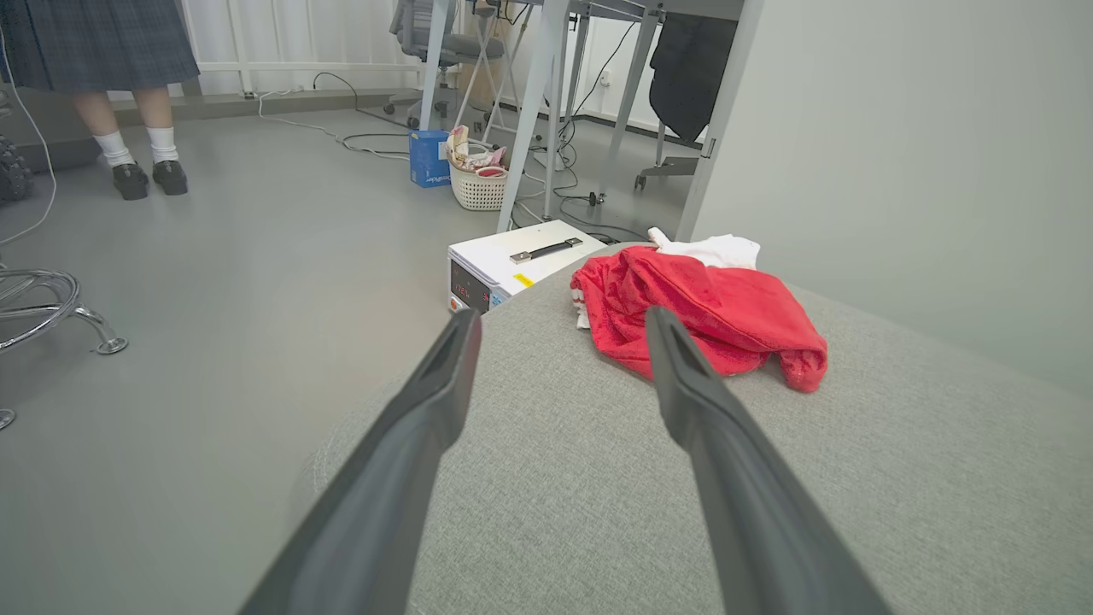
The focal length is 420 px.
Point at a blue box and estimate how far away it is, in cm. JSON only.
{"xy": [430, 172], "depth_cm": 162.3}
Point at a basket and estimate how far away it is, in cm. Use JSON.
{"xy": [480, 190], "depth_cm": 147.2}
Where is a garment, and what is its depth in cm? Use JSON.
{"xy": [89, 45], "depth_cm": 98.7}
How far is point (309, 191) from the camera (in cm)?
156.4
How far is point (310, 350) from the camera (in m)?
0.84
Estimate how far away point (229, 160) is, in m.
1.77
